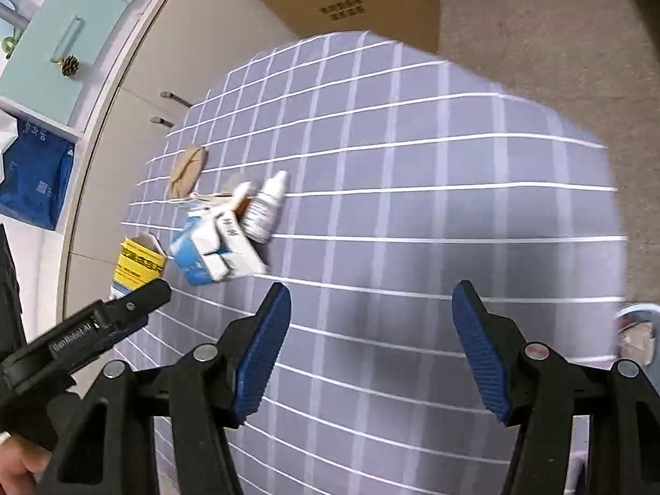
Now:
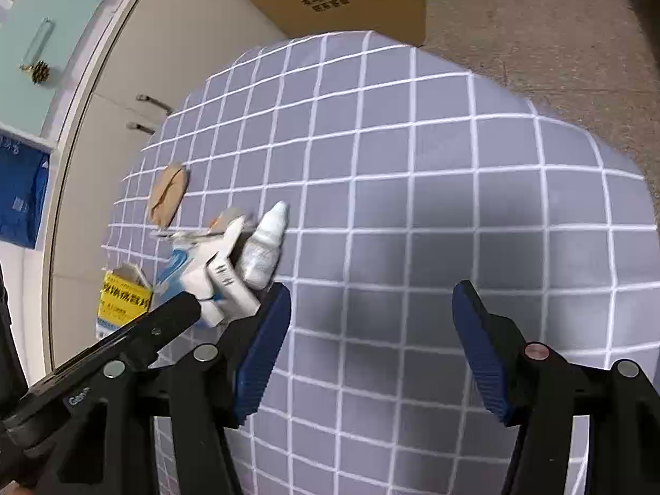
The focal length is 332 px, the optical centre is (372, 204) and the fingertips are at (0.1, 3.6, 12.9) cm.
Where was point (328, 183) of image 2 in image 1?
[323, 155]
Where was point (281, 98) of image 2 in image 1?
[290, 88]
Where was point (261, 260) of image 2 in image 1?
[262, 217]
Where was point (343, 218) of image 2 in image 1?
[332, 185]
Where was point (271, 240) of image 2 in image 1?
[273, 201]
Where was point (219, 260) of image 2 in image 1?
[226, 214]
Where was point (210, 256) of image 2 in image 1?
[218, 213]
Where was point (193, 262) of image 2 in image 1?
[205, 219]
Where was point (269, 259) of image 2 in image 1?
[269, 217]
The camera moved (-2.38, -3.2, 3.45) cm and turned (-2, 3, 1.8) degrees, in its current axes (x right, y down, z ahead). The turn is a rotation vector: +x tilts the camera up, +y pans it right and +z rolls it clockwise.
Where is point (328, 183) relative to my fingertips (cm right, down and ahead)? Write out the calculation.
Match in image 1: (323, 155)
Lens distortion: small
Corrected for the turn = (323, 155) rotated by (2, -3, -1.8) degrees = (303, 144)
Disparity in y = 144 - 183 = -39 px
Pixels from centre = 144 - 204 = -60 px
Depth = (focal length · move down - pixels from centre · move ahead) / disparity = (332 · (-3.2) - (-60) · 3.45) / (-39) = (-1062.4 - (-207)) / (-39) = -855.4 / (-39) = 21.9 cm
Right of the camera = (x - centre x) · depth / focal length = (328 - 372) · 21.9 / 332 = -2.9 cm
Down from the camera = (y - centre y) · depth / focal length = (183 - 204) · 21.9 / 332 = -1.4 cm
Offset = (right, down, depth) - fingertips = (-2.9, -1.4, 21.9) - (0.1, 3.6, 12.9) = (-3.0, -5.0, 9.0) cm
If I closed now, would that point be between the fingertips? no
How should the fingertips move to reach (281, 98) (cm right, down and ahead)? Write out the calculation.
Match in image 1: (290, 88)
Lens distortion: too large to triangulate
Depth by eye ≈ 25.6 cm
Right of the camera ≈ -7.4 cm
Down from the camera ≈ -8.7 cm
Offset = (right, down, depth) - fingertips = (-7.4, -8.7, 25.6) - (0.1, 3.6, 12.9) = (-7.5, -12.3, 12.7) cm
If I closed now, would that point be between the fingertips? no
